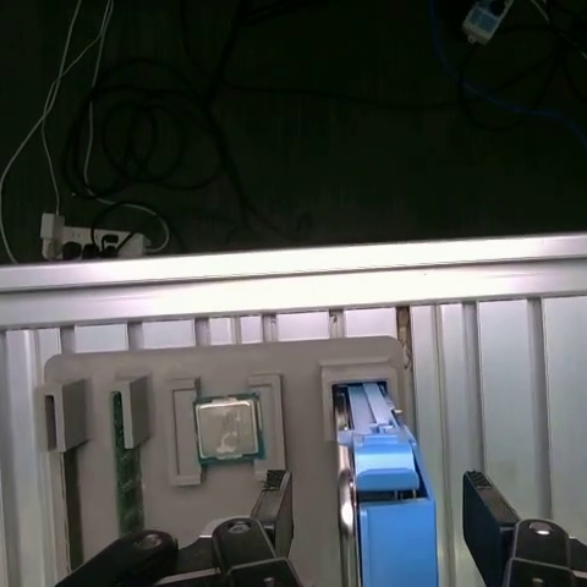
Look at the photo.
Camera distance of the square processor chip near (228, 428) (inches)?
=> 10.5 inches or so.
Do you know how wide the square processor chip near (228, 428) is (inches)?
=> About 1.4 inches, judging by the image.
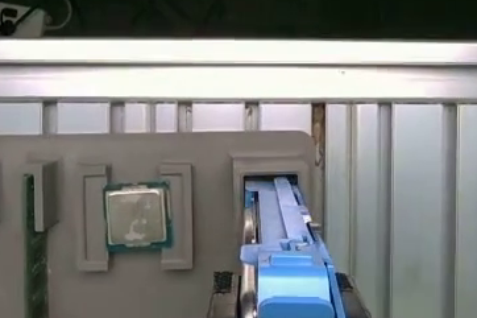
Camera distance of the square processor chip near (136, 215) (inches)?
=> 11.4 inches or so.
